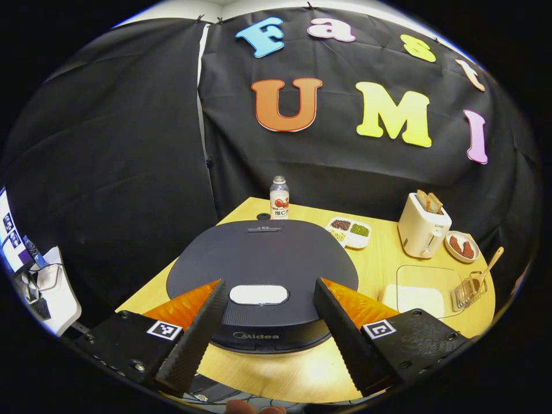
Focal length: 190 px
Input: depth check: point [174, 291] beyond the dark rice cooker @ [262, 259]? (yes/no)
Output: No
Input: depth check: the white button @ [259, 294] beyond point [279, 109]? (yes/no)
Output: No
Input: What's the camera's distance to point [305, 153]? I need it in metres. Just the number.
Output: 0.735
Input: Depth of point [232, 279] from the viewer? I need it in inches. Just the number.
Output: 6.3
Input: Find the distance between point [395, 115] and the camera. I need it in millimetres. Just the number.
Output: 536
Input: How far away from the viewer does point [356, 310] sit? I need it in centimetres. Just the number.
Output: 9.0
